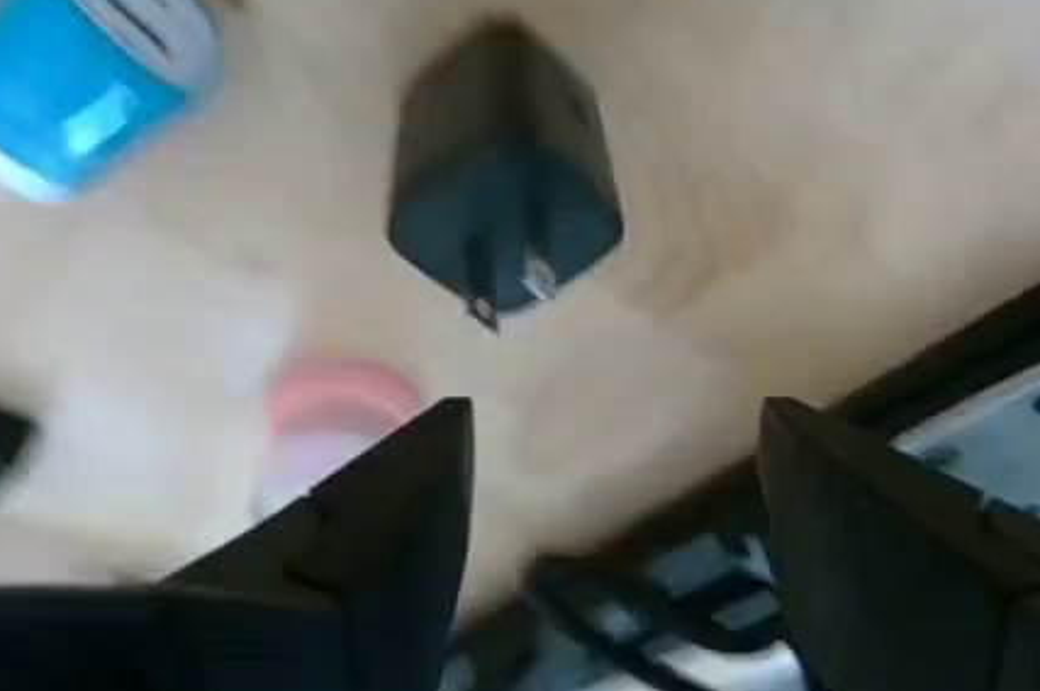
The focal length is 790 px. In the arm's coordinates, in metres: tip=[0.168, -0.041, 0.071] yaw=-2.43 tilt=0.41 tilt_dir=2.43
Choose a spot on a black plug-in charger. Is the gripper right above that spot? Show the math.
Black plug-in charger: at (500, 169)
Spot straight below the gripper: (592, 259)
Error right in the image ≈ -0.015 m
Error up in the image ≈ 0.021 m
Image right, in the arm's axes = (cos(yaw), sin(yaw)) = (cos(-2.43), sin(-2.43)) = (-0.757, -0.653)
Image up, in the arm's axes = (-sin(yaw), cos(yaw)) = (0.653, -0.757)
Move = error right × image right + error up × image up = -0.015 × (-0.757, -0.653) + 0.021 × (0.653, -0.757) = (0.025, -0.006) m
New position = tip + move = (0.168, -0.041) + (0.025, -0.006) = (0.193, -0.047) m
Length of the move = √(0.025² + (-0.006)²) = 0.026 m
Lined up (within 0.02 m)? 0.026 ≥ 0.02, so no
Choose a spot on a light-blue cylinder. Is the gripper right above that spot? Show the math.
Light-blue cylinder: at (62, 59)
Spot straight below the gripper: (592, 259)
Error right in the image ≈ -0.078 m
Error up in the image ≈ 0.035 m
Image right, in the arm's axes = (cos(yaw), sin(yaw)) = (cos(-2.43), sin(-2.43)) = (-0.757, -0.653)
Image up, in the arm's axes = (-sin(yaw), cos(yaw)) = (0.653, -0.757)
Move = error right × image right + error up × image up = -0.078 × (-0.757, -0.653) + 0.035 × (0.653, -0.757) = (0.082, 0.024) m
New position = tip + move = (0.168, -0.041) + (0.082, 0.024) = (0.250, -0.017) m
Length of the move = √(0.082² + 0.024²) = 0.085 m
Lined up (within 0.02 m)? 0.085 ≥ 0.02, so no
